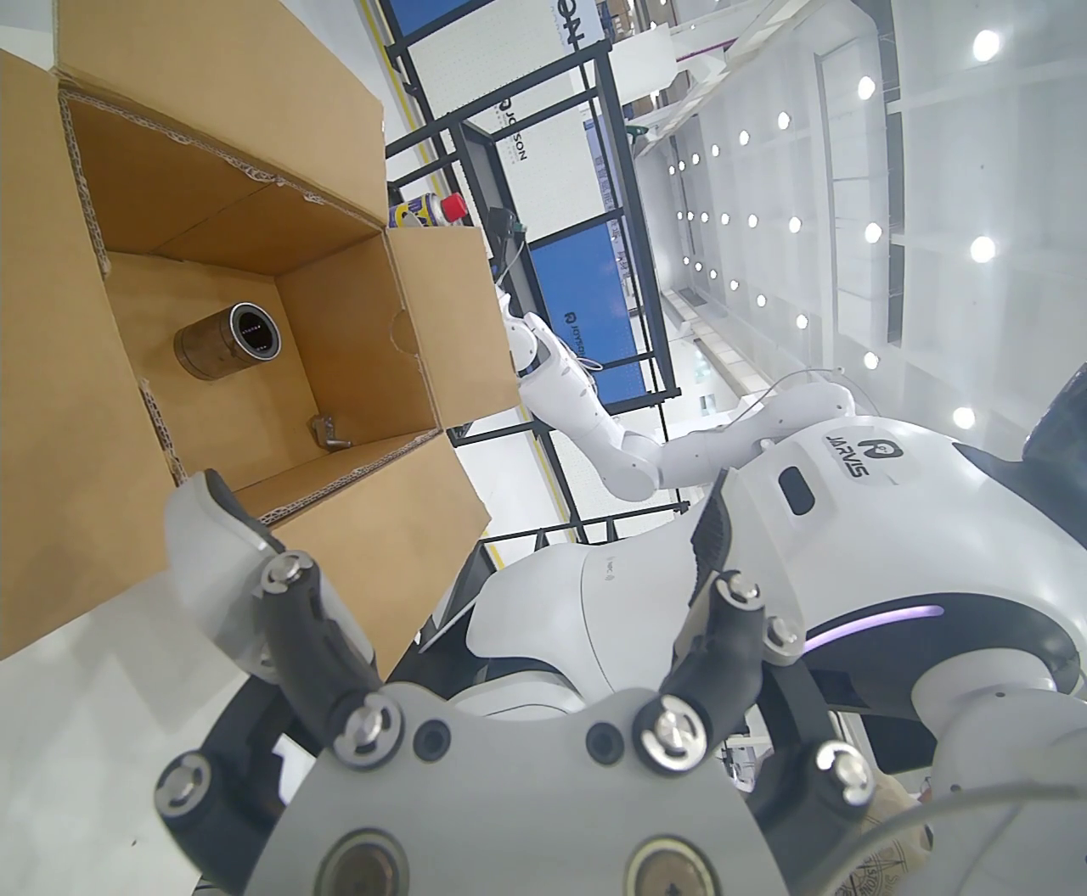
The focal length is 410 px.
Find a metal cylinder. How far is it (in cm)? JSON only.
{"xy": [239, 337], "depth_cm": 32.6}
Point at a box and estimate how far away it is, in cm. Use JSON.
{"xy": [198, 159], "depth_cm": 23.8}
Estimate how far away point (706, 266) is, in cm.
622.0
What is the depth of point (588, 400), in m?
0.698
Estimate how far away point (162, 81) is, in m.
0.191
